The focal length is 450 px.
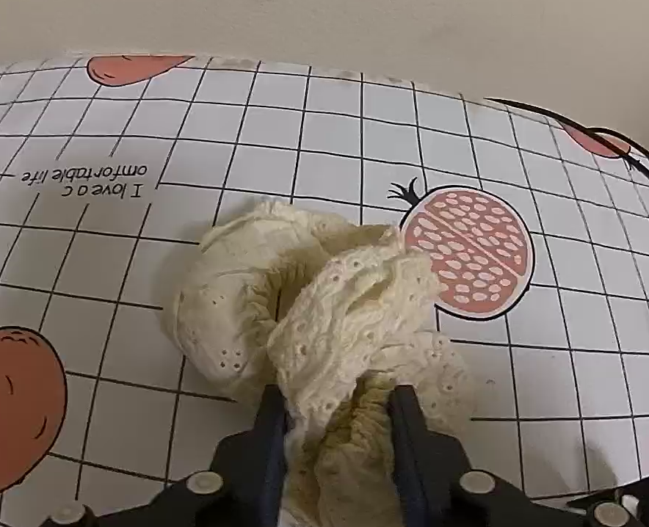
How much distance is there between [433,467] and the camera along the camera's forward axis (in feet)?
0.269

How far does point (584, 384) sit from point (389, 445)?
0.332 feet

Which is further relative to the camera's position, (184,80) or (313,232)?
(184,80)

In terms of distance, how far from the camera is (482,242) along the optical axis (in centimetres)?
18.5

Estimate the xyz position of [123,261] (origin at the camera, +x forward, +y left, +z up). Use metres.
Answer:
(0.161, 0.077, 0.001)

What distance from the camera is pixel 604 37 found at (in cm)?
25.3

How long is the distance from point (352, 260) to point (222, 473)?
64 millimetres

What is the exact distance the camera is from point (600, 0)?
0.757ft

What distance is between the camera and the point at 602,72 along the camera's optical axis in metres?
0.278

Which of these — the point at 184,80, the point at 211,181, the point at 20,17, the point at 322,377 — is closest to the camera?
the point at 322,377

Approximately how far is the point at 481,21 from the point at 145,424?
30.5 cm

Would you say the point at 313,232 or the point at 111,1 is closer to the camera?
the point at 313,232

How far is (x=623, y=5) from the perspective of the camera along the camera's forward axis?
22.8 centimetres

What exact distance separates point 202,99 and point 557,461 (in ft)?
0.753

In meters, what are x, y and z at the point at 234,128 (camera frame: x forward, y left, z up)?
(0.207, 0.043, 0.065)

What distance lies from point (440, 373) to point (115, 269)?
0.122 metres

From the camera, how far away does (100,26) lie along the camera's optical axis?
0.274 metres

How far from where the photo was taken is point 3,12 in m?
0.249

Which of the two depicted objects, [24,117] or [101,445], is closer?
[101,445]

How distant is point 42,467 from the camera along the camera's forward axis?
115 millimetres

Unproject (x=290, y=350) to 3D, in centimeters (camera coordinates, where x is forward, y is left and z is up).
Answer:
(10.9, 0.8, -2.1)

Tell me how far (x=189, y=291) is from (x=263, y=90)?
5.40 inches

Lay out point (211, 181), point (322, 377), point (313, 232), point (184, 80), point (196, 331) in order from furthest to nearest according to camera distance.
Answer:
point (184, 80), point (211, 181), point (313, 232), point (196, 331), point (322, 377)
